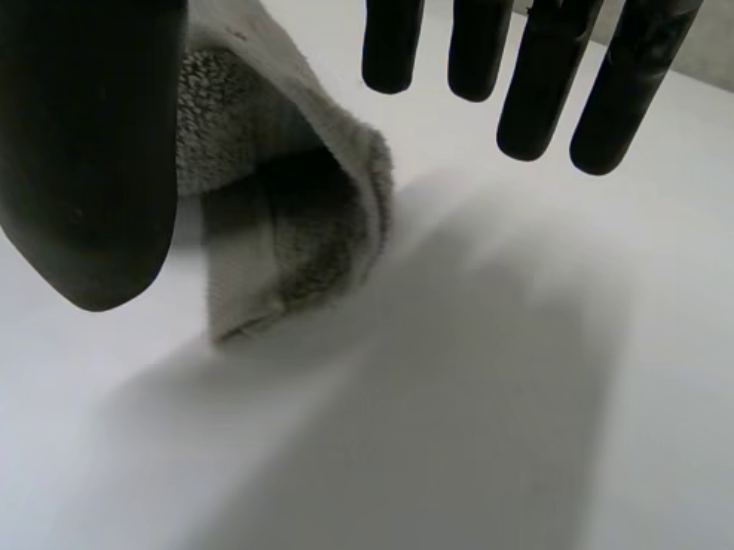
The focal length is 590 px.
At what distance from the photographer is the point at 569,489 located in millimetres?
140

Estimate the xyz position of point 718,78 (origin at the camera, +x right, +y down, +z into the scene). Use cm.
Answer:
(34.0, -19.0, 54.1)

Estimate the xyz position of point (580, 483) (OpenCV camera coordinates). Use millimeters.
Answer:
(51, 50, 141)

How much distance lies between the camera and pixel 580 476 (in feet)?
0.468

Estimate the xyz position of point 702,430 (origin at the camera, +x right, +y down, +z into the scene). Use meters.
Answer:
(0.094, 0.043, 0.162)

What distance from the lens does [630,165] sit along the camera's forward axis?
325mm

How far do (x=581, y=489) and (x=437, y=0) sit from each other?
529 mm

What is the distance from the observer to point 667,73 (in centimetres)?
53.8

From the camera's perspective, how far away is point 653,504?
0.141 meters

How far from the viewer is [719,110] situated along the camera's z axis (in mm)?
473

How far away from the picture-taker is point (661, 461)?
0.496ft

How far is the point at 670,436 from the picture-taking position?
6.24 inches

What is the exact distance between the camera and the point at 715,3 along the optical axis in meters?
0.517
